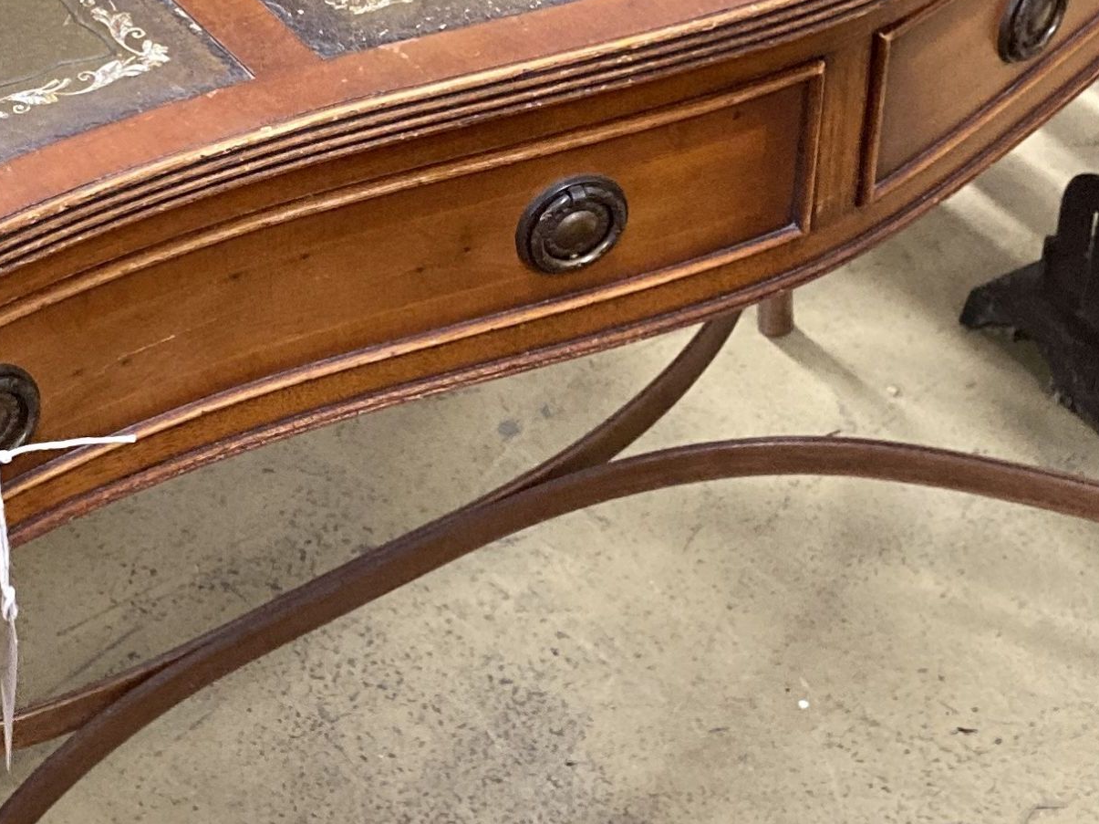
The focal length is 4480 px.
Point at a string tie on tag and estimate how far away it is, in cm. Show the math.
Pixel: (8, 554)
Opposite edges: (8, 767), (25, 442)
Size in the image = √((25 - 8)² + (767 - 442)²) = 325 px
True size ≈ 13.7 cm
Distance = focal length · true size / size in the image = 4480 · 13.7 / 325 = 188.8 cm
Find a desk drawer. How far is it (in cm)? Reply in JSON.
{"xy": [278, 323], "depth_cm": 192.8}
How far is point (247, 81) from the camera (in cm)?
184.9
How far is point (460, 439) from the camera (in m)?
2.986
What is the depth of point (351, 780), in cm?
271.6
